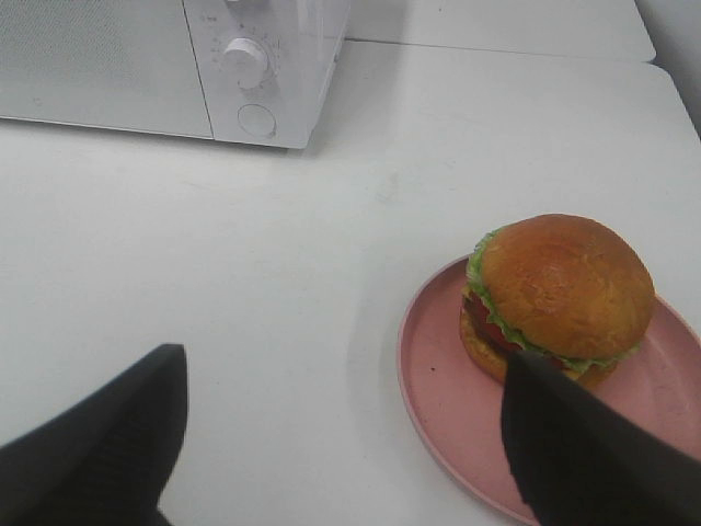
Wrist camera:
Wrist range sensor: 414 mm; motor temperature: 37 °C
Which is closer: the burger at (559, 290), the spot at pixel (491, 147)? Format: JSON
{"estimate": "burger at (559, 290)"}

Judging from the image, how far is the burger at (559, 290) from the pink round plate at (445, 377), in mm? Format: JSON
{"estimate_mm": 112}

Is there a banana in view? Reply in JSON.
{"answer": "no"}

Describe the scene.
A burger with lettuce sits on a pink plate at the right of a white surface. A grey object with a round knob stands at the top left. Two dark gripper fingers reach in from the bottom of the photo.

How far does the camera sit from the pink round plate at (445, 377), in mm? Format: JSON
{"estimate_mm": 372}

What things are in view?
Burger, pink plate, grey panel with knobs, white surface, dark gripper fingers

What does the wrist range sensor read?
The wrist range sensor reads 414 mm.

